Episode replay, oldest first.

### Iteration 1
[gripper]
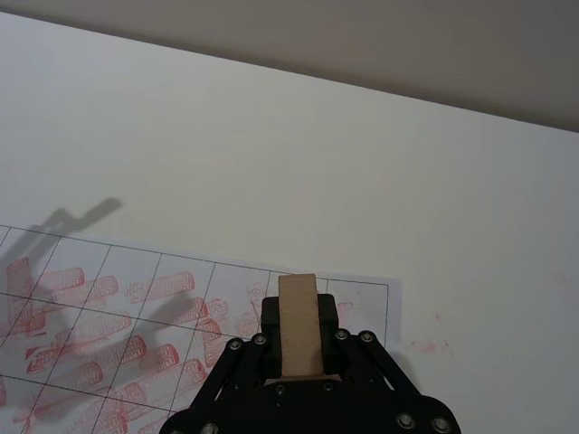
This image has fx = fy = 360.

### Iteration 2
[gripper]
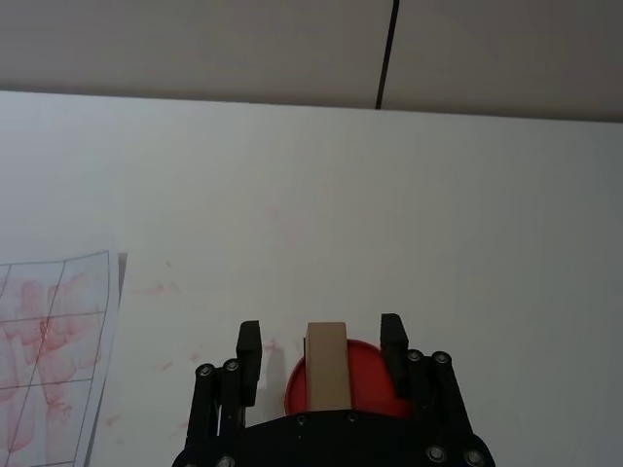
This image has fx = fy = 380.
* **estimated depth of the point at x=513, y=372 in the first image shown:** 164 millimeters
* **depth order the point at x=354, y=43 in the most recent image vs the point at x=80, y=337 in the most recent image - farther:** The point at x=354, y=43 in the most recent image
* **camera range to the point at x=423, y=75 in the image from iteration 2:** 306 millimeters
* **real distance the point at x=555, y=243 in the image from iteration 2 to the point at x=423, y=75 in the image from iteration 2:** 160 millimeters
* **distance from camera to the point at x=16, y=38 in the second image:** 307 millimeters
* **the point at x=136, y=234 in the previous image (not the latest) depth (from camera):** 200 millimeters
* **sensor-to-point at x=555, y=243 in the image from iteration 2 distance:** 262 millimeters
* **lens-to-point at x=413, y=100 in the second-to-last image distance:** 231 millimeters
